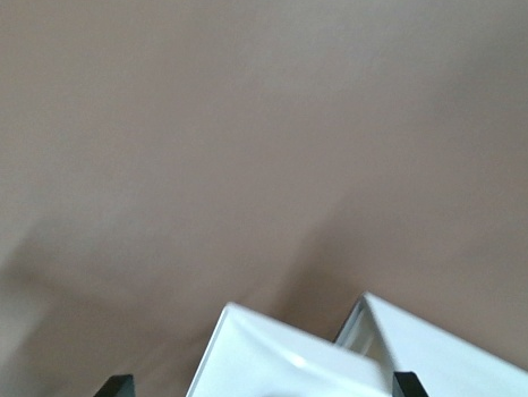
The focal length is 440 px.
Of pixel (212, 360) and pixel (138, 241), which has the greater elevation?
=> pixel (212, 360)
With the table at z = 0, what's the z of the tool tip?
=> 36.5 cm
